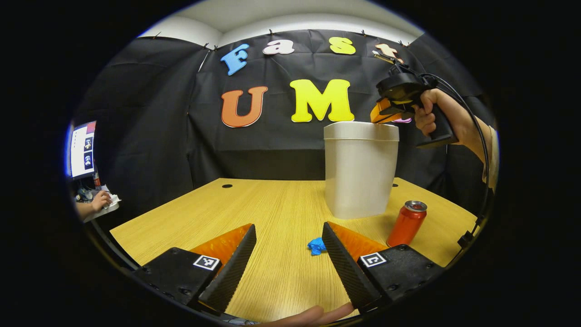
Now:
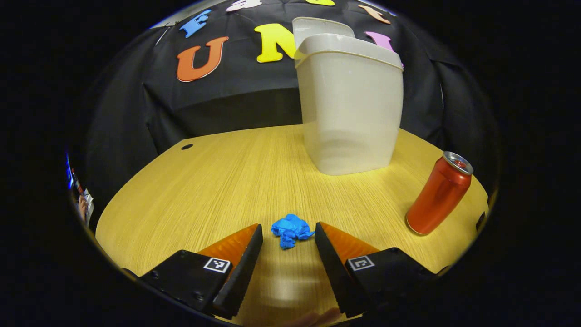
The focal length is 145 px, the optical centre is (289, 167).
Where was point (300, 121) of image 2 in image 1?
[323, 178]
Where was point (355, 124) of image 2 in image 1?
[360, 186]
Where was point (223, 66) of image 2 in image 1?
[263, 120]
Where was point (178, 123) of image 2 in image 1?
[217, 162]
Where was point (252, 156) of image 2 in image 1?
[287, 203]
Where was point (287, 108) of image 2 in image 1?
[314, 166]
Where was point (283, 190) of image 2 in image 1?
[311, 227]
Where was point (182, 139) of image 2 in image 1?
[220, 177]
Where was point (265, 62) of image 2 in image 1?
[298, 122]
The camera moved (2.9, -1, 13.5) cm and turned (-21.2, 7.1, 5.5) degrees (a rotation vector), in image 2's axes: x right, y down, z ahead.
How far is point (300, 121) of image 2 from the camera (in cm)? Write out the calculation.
Same point in image 1: (323, 178)
Lens distortion: too large to triangulate
Depth by eye ≈ 59.8 cm
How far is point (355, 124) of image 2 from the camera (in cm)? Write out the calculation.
Same point in image 1: (360, 186)
Lens distortion: too large to triangulate
Depth by eye ≈ 19.9 cm
